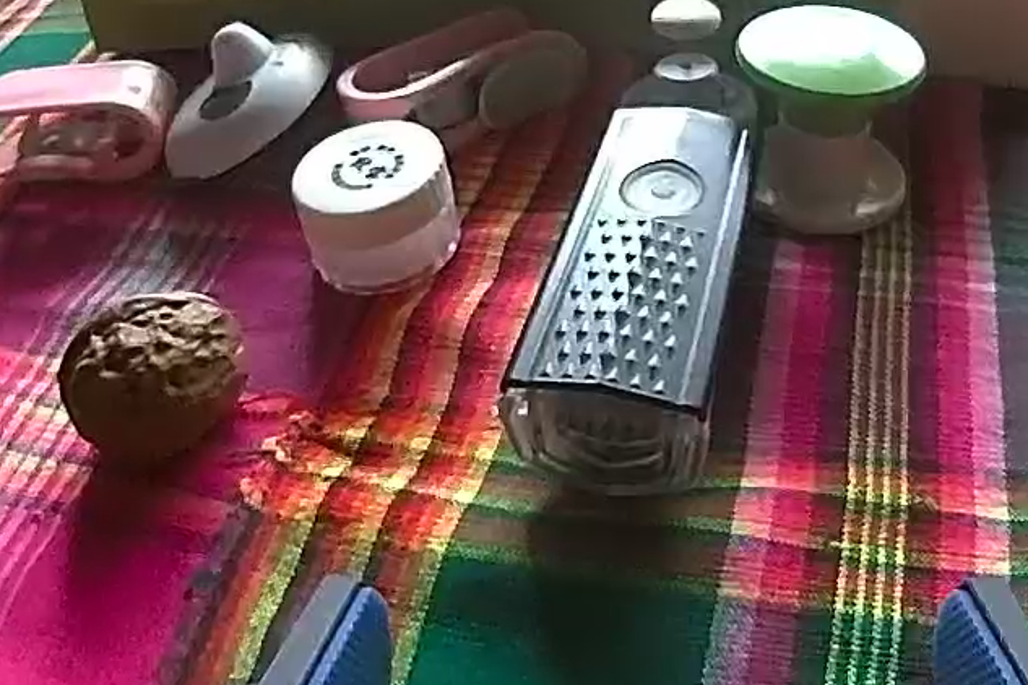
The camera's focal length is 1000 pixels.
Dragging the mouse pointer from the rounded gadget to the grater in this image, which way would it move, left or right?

right

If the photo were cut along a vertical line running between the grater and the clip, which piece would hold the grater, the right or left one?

right

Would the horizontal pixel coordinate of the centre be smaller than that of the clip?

no

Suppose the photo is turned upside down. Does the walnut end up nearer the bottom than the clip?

no

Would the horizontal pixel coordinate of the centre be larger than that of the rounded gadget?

yes

